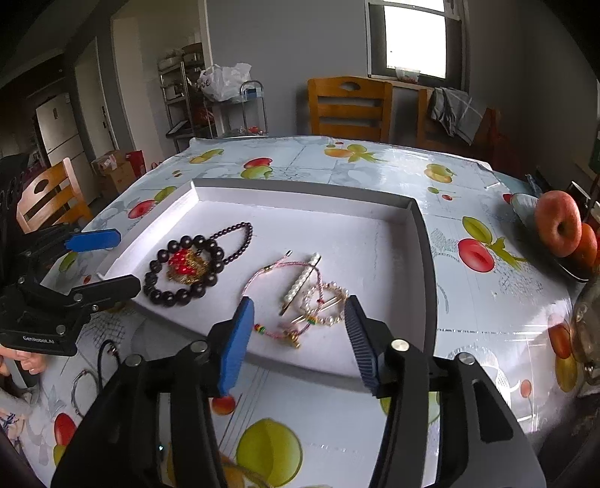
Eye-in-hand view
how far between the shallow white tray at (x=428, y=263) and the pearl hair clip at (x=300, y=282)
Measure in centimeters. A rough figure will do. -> about 11 centimetres
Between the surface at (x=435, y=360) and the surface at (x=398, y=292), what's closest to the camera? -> the surface at (x=435, y=360)
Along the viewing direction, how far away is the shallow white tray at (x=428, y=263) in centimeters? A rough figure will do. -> about 16 centimetres
